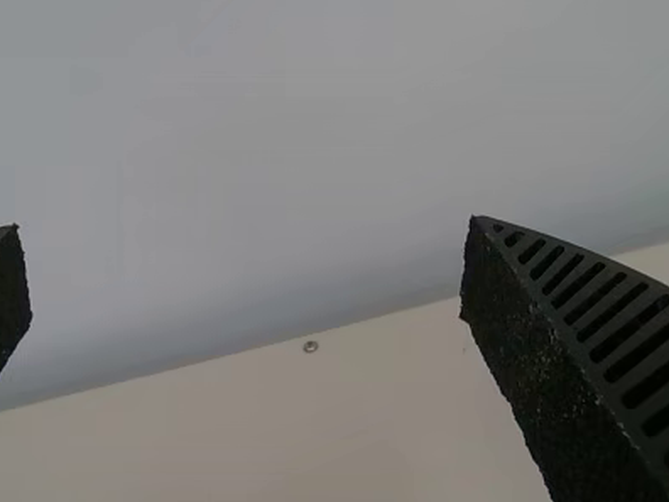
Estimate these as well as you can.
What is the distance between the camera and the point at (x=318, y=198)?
619 mm, roughly.

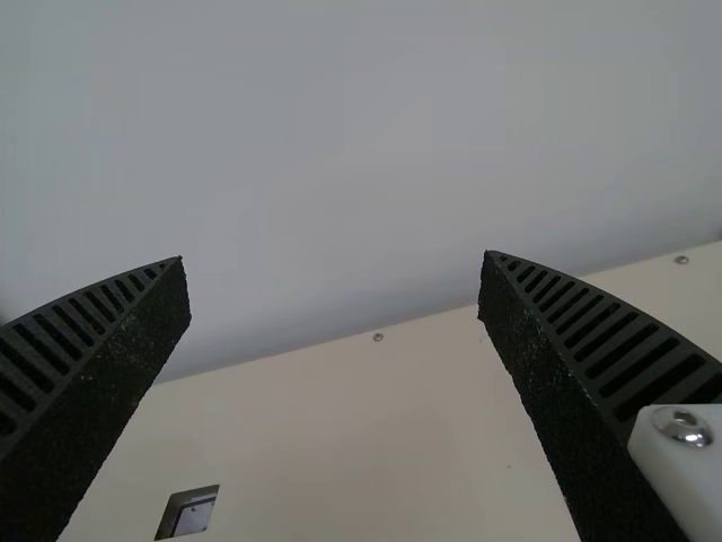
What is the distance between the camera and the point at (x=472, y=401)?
467 mm, roughly.

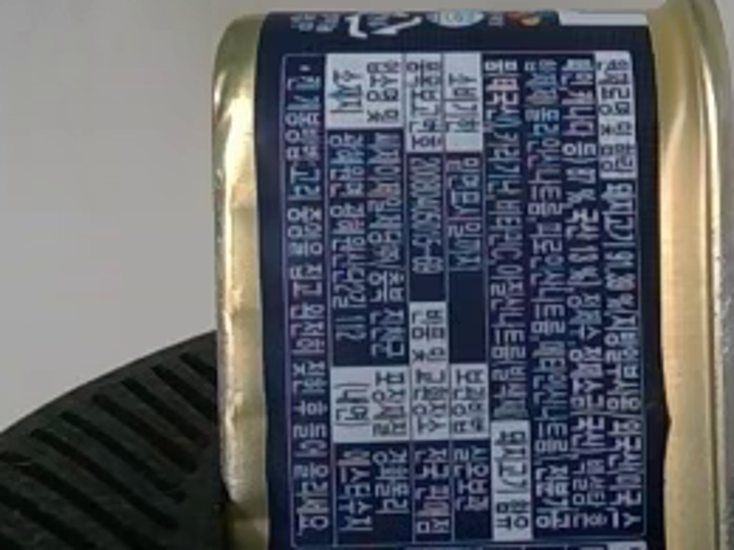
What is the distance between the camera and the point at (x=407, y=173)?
96 mm, roughly.

